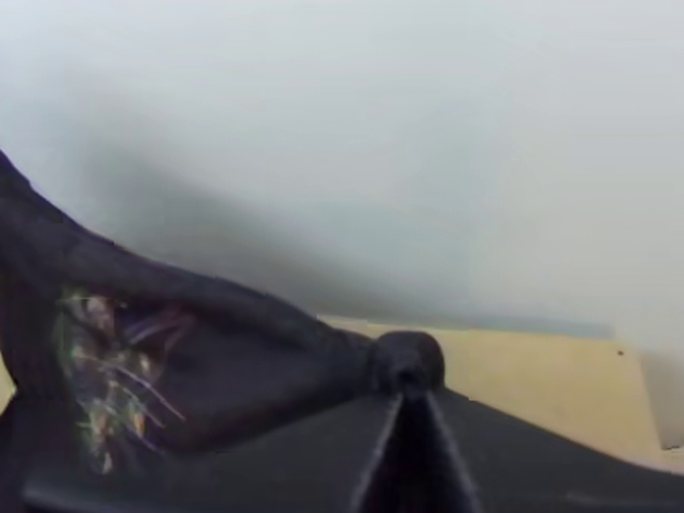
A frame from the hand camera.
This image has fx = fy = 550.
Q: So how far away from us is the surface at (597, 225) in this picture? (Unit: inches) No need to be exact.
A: Approx. 23 inches.
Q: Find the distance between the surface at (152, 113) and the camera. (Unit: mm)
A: Approx. 570 millimetres.
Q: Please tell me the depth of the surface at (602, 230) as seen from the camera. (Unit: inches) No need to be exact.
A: Approx. 23 inches.
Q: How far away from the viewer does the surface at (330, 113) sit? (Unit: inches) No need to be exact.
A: Approx. 22 inches.
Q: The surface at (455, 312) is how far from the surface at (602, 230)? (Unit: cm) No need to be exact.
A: Approx. 22 centimetres.
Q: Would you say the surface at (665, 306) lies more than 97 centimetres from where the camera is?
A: No.
